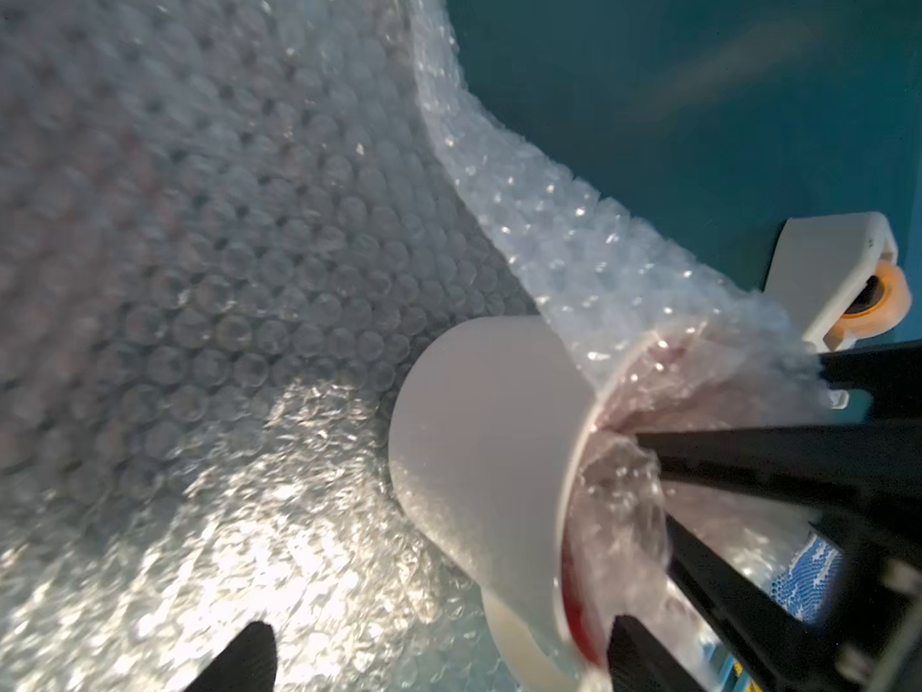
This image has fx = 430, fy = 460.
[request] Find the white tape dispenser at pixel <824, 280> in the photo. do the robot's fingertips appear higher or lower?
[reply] Lower.
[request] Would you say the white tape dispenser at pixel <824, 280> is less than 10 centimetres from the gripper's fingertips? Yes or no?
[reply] No.
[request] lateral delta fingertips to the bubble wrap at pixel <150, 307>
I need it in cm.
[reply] left by 7.5
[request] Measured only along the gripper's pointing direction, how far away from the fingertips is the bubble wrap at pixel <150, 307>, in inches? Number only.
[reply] 1.6
